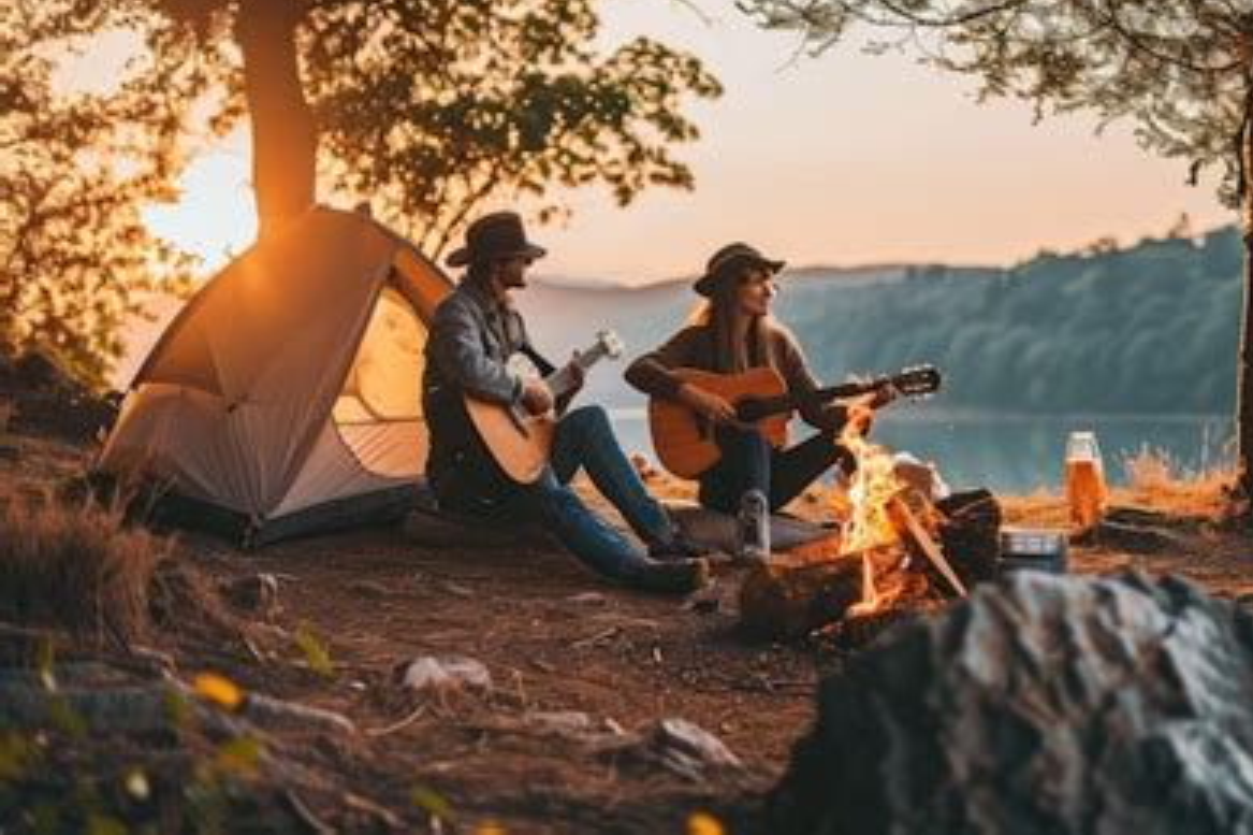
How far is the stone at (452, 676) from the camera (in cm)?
524.2
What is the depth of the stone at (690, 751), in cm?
456.2
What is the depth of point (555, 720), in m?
4.852
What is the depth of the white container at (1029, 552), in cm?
703.5
